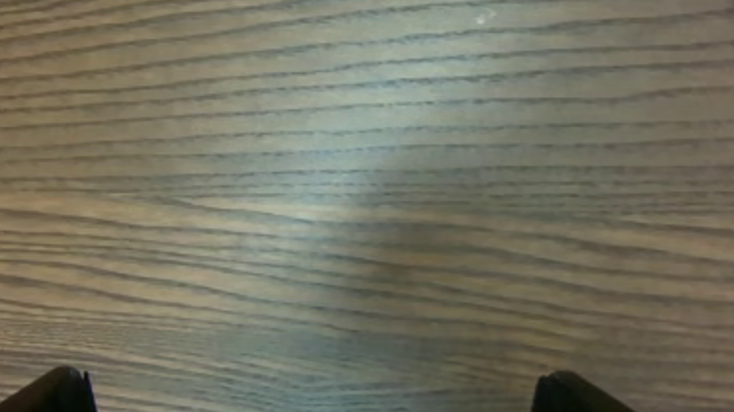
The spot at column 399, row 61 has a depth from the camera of 25.8 centimeters.
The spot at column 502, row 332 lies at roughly 26.5 centimeters from the camera.
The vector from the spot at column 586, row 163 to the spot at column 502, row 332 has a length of 7.6 centimeters.
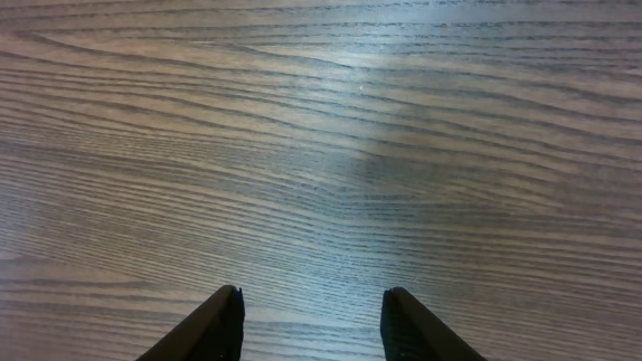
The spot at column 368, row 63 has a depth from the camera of 18.4 centimeters.
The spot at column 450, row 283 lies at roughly 21.0 centimeters from the camera.
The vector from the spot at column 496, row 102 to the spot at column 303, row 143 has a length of 10.0 centimeters.
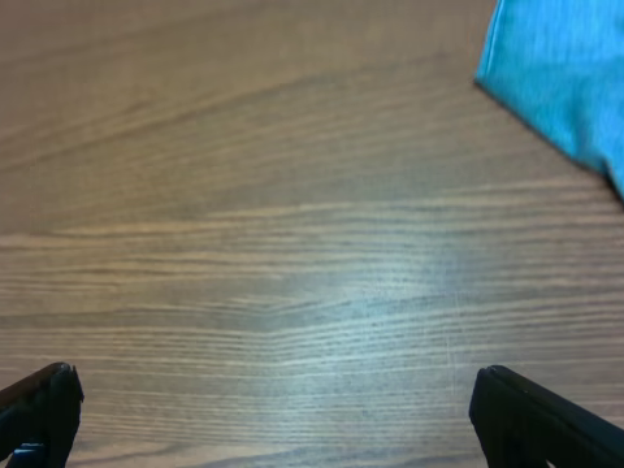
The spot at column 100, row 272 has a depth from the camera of 32.4 centimeters.
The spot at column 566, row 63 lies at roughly 30.7 centimeters from the camera.
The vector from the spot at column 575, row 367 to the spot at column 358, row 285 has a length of 13.1 centimeters.
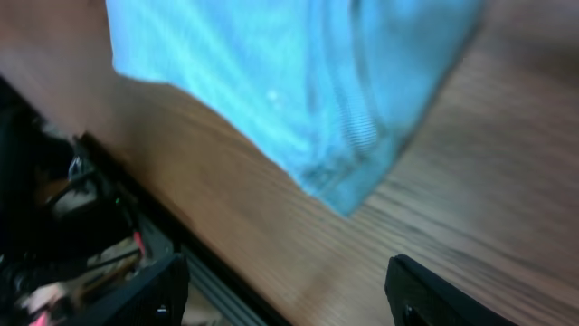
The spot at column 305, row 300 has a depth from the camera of 26.8 centimeters.
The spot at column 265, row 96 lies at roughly 21.2 centimeters from the camera.
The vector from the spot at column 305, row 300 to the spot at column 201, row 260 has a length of 12.7 centimeters.
